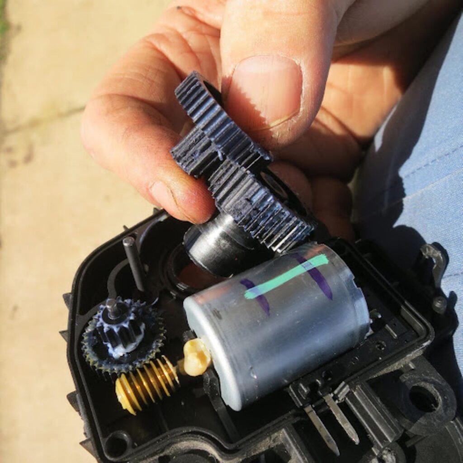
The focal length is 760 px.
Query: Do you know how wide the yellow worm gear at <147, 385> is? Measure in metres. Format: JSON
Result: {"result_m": 0.008}
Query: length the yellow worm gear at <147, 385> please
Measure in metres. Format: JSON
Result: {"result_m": 0.014}
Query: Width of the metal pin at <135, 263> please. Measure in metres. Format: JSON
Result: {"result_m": 0.003}
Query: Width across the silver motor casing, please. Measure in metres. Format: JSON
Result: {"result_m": 0.032}
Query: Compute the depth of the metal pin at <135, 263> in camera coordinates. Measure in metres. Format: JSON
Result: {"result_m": 0.175}
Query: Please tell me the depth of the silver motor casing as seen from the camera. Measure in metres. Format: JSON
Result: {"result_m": 0.147}
